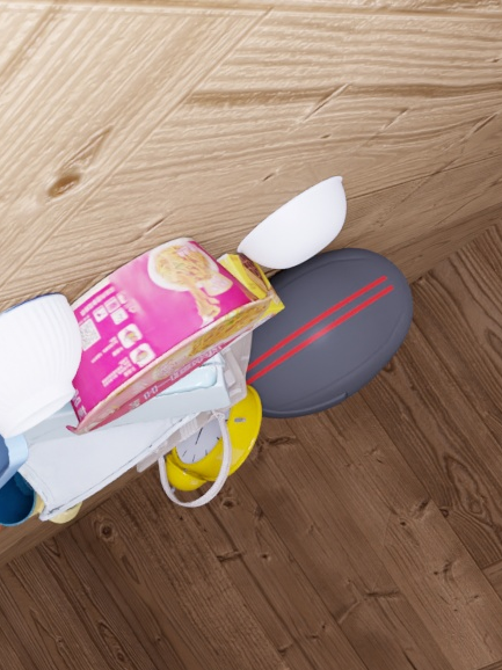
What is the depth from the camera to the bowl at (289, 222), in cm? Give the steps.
Edge pixels: (237, 251), (343, 180)
Physical size across the view ≈ 11.4 cm
Size in the image = √((343 − 237)² + (251 − 180)²) = 128 px
Focal length ≈ 1060 px
Distance from the camera = focal length × physical size ÷ size in the image = 1060 × 11.4 ÷ 128 = 94.4 cm
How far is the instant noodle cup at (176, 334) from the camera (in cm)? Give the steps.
Edge pixels: (75, 430), (274, 291)
Physical size across the view ≈ 18.6 cm
Size in the image = √((274 − 75)² + (430 − 291)²) = 243 px
Distance from the camera = focal length × physical size ÷ size in the image = 1060 × 18.6 ÷ 243 = 81.1 cm
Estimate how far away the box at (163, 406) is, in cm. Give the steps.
Edge pixels: (24, 434), (224, 385)
Physical size across the view ≈ 18.2 cm
Size in the image = √((224 − 24)² + (434 − 385)²) = 206 px
Distance from the camera = focal length × physical size ÷ size in the image = 1060 × 18.2 ÷ 206 = 93.7 cm
